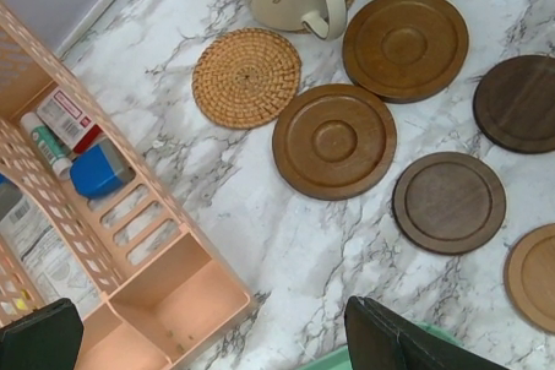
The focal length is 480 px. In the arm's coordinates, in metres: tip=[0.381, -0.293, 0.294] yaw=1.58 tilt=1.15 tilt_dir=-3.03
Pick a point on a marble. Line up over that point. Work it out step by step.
Marble: at (308, 254)
Going straight down, the gripper lands at: (293, 351)
Gap right in the image ~ 0.016 m
Gap up in the image ~ 0.084 m
Image right, in the arm's axes = (cos(yaw), sin(yaw)) = (cos(1.58), sin(1.58)) = (-0.009, 1.000)
Image up, in the arm's axes = (-sin(yaw), cos(yaw)) = (-1.000, -0.009)
Move = gap right * image right + gap up * image up = 0.016 * (-0.009, 1.000) + 0.084 * (-1.000, -0.009) = (-0.084, 0.015) m
Goal = tip + move = (0.381, -0.293) + (-0.084, 0.015) = (0.297, -0.278) m
Length of the move = sqrt((-0.084)**2 + 0.015**2) = 0.085 m
Lined up to begin with (within 0.02 m)? 0.085 >= 0.02, so no
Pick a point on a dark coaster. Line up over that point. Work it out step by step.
Dark coaster: at (531, 102)
Going straight down, the gripper lands at: (293, 351)
Gap right in the image ~ 0.210 m
Gap up in the image ~ 0.202 m
Image right, in the arm's axes = (cos(yaw), sin(yaw)) = (cos(1.58), sin(1.58)) = (-0.009, 1.000)
Image up, in the arm's axes = (-sin(yaw), cos(yaw)) = (-1.000, -0.009)
Move = gap right * image right + gap up * image up = 0.210 * (-0.009, 1.000) + 0.202 * (-1.000, -0.009) = (-0.204, 0.208) m
Goal = tip + move = (0.381, -0.293) + (-0.204, 0.208) = (0.177, -0.085) m
Length of the move = sqrt((-0.204)**2 + 0.208**2) = 0.291 m
Lined up to begin with (within 0.02 m)? 0.291 >= 0.02, so no
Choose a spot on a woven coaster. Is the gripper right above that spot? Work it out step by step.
Woven coaster: at (248, 71)
Going straight down, the gripper lands at: (293, 351)
Gap right in the image ~ -0.033 m
Gap up in the image ~ 0.266 m
Image right, in the arm's axes = (cos(yaw), sin(yaw)) = (cos(1.58), sin(1.58)) = (-0.009, 1.000)
Image up, in the arm's axes = (-sin(yaw), cos(yaw)) = (-1.000, -0.009)
Move = gap right * image right + gap up * image up = -0.033 * (-0.009, 1.000) + 0.266 * (-1.000, -0.009) = (-0.266, -0.035) m
Goal = tip + move = (0.381, -0.293) + (-0.266, -0.035) = (0.115, -0.328) m
Length of the move = sqrt((-0.266)**2 + (-0.035)**2) = 0.268 m
Lined up (within 0.02 m)? 0.268 >= 0.02, so no
